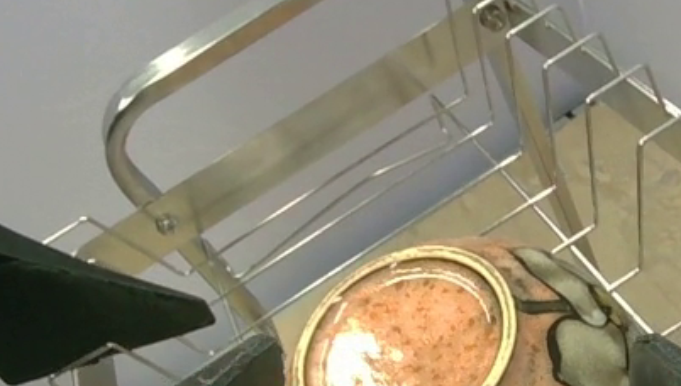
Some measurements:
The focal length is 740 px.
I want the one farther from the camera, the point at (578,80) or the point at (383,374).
The point at (578,80) lies farther out.
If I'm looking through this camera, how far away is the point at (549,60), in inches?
13.0 inches.
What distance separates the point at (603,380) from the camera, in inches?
Depth: 7.0 inches.
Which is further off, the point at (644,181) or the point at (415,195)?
The farther one is the point at (415,195).
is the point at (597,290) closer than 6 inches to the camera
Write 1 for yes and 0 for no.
0
